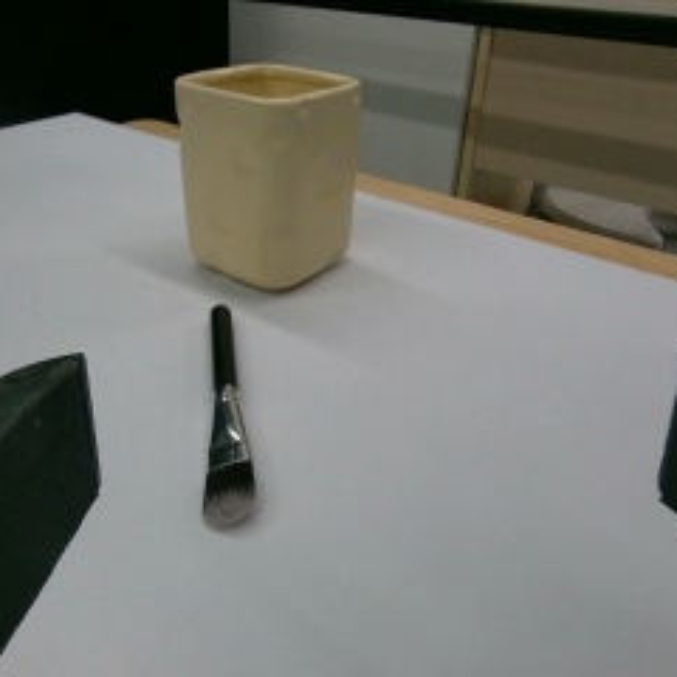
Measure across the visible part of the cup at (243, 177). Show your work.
Actual size ~ 9.6 cm
Edge pixels: (184, 177), (354, 177)
Apparent size = 354 - 184 = 170 px
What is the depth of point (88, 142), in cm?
60.2
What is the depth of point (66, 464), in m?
0.08
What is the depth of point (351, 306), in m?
0.35
